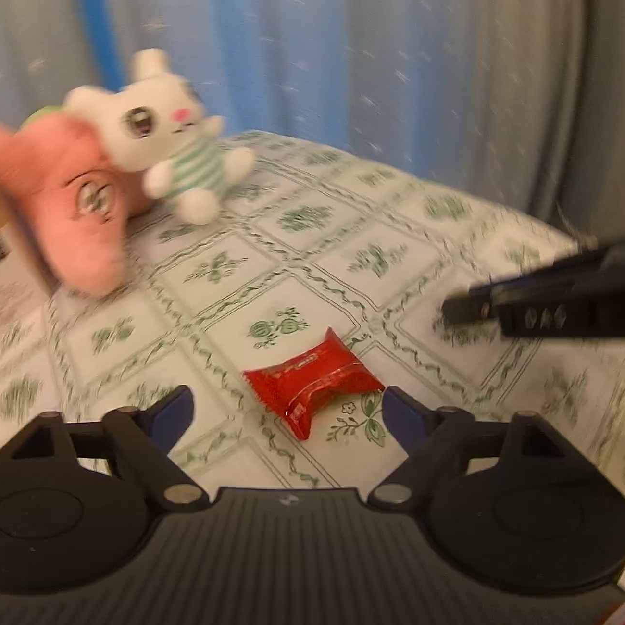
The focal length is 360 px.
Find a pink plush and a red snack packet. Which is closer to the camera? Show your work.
Pink plush: at (77, 203), depth ≈ 28.1 cm
Red snack packet: at (296, 387), depth ≈ 18.2 cm
Depths: 18.2 < 28.1
Closer: red snack packet
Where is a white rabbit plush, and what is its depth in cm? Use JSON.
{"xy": [154, 129], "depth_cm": 27.4}
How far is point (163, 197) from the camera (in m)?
0.32
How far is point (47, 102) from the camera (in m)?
0.35
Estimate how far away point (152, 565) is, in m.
0.04
